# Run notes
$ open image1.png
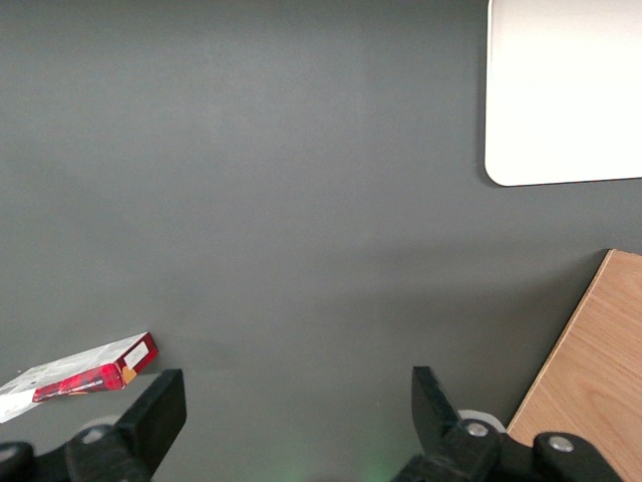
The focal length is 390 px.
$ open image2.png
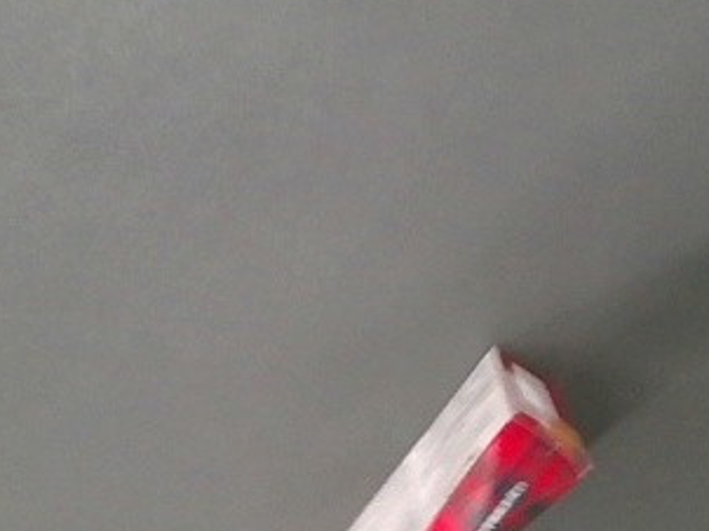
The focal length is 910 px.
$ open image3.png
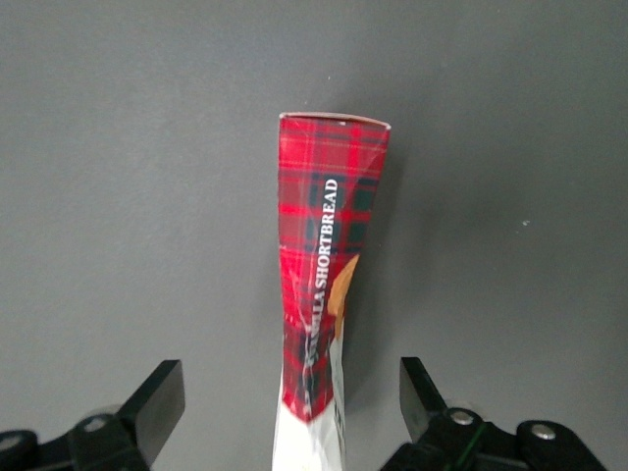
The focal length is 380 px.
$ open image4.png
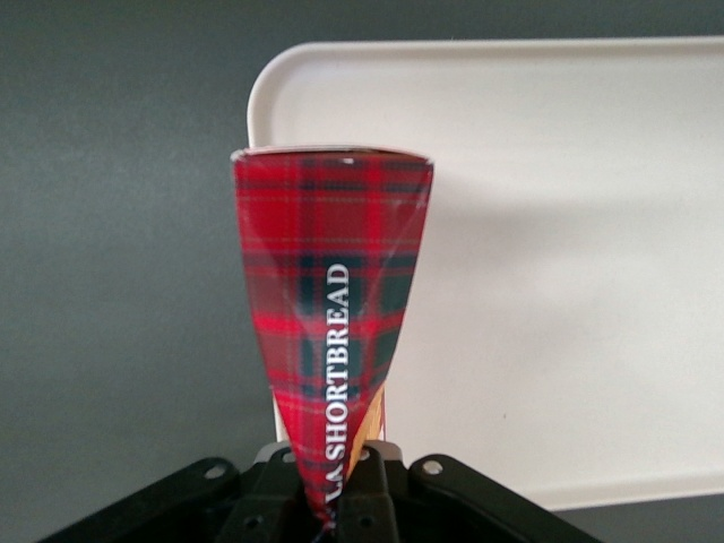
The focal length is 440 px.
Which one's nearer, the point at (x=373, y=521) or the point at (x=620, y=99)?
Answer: The point at (x=373, y=521).
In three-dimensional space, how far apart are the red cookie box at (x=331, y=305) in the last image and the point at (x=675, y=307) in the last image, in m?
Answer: 0.253m.
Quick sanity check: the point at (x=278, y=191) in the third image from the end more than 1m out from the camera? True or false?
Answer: False.
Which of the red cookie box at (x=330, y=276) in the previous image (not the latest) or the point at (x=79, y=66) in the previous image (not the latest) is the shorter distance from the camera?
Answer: The red cookie box at (x=330, y=276) in the previous image (not the latest).
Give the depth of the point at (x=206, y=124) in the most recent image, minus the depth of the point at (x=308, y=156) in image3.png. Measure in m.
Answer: 0.081m.
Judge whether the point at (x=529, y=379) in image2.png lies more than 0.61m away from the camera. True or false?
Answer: False.
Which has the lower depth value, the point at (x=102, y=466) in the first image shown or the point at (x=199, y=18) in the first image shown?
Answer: The point at (x=102, y=466) in the first image shown.
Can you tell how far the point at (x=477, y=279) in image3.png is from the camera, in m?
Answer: 0.269m.
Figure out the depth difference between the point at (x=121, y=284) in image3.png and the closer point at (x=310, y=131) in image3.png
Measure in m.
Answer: 0.126m.
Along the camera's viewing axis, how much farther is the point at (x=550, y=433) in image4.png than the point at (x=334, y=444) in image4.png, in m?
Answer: 0.170m.
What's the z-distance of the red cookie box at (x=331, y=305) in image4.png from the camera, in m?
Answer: 0.089m.
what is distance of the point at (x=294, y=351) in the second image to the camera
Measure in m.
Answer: 0.459m.
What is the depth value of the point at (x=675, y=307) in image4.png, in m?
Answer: 0.257m.
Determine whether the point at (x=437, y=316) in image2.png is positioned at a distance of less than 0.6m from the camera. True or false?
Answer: True.
